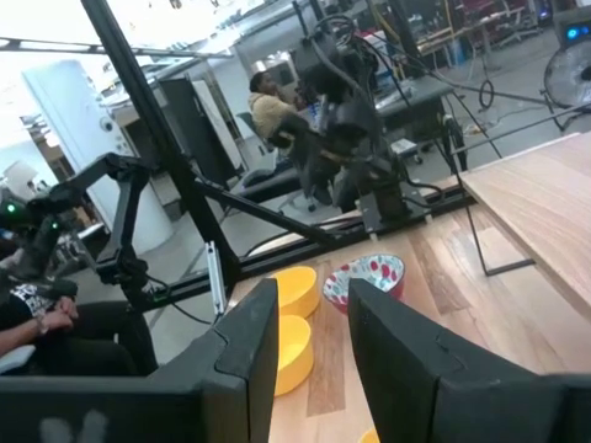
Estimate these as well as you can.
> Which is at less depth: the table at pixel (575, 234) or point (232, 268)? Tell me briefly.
Going with the table at pixel (575, 234).
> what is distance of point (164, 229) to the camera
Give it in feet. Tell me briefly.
13.5 feet or so.
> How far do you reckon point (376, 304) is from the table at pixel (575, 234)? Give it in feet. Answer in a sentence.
My estimate is 1.0 feet.
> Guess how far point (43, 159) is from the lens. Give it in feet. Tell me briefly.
Estimated at 14.1 feet.
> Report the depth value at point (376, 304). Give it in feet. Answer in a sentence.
Its depth is about 0.3 feet.
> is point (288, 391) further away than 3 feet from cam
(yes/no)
no
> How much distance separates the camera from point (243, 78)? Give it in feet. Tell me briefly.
About 15.7 feet from the camera.
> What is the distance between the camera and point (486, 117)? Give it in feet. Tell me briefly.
About 12.4 feet.
